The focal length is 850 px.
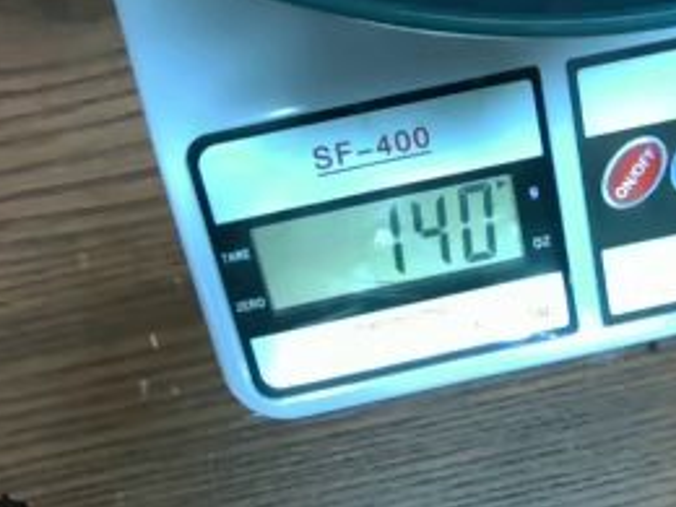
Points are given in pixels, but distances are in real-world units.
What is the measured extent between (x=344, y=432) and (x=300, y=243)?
5.2 cm

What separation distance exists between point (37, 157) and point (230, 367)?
61 millimetres

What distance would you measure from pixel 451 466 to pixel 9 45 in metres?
0.133

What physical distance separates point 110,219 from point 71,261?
1.3cm

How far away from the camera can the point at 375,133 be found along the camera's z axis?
16.4cm

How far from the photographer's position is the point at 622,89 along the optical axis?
0.159 m

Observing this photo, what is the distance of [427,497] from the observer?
0.200m

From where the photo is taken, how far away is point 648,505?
0.198 m

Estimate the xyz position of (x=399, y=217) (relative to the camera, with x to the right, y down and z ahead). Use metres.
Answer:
(0.013, -0.007, 0.169)

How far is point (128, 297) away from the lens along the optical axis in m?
0.195

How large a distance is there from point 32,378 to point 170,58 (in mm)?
82

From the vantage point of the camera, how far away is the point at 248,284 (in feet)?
0.573

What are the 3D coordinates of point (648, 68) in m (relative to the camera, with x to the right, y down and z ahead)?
(0.061, -0.036, 0.158)

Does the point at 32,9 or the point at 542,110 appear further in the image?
the point at 32,9

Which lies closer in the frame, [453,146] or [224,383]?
[453,146]

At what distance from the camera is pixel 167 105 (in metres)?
0.165

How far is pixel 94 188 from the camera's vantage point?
0.191 metres

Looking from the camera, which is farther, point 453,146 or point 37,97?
point 37,97

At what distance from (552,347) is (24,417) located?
11.9cm

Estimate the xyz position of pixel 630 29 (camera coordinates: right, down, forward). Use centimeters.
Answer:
(2.9, -2.2, 8.0)

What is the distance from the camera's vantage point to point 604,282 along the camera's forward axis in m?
0.172
